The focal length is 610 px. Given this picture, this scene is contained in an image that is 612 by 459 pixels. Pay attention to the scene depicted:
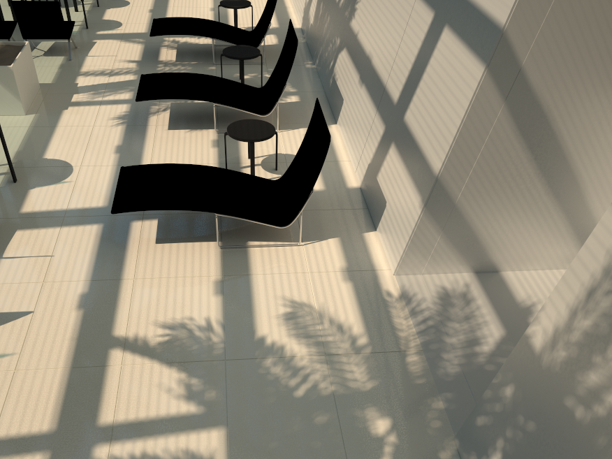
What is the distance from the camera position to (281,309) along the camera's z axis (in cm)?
538

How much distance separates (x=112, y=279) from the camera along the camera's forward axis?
5636mm

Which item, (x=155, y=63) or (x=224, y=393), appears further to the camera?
(x=155, y=63)

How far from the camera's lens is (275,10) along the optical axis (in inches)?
523

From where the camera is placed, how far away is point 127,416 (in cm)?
427

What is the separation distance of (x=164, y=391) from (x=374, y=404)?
5.26 feet

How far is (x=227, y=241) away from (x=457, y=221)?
226 cm

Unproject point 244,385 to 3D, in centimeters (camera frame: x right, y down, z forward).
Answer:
(-47, 120, 458)

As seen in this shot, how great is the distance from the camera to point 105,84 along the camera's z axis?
9.63 m

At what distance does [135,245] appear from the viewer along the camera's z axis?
6108 millimetres

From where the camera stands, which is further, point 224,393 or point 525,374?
point 224,393

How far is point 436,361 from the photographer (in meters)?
4.91

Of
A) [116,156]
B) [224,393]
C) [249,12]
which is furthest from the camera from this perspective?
[249,12]

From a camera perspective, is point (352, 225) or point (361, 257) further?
point (352, 225)

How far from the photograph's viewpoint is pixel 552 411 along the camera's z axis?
10.9 feet

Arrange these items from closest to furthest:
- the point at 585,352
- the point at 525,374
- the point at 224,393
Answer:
the point at 585,352
the point at 525,374
the point at 224,393

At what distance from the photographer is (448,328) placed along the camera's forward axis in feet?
17.3

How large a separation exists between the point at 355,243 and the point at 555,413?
3267 millimetres

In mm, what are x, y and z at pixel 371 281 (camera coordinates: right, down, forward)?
(618, 491, 5786)

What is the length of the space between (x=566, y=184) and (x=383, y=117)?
84.3 inches

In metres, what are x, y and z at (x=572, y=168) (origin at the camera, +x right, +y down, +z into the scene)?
(2.29, -0.50, 5.47)

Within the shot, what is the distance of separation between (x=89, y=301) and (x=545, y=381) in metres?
3.82

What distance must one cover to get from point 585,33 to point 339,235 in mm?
2748
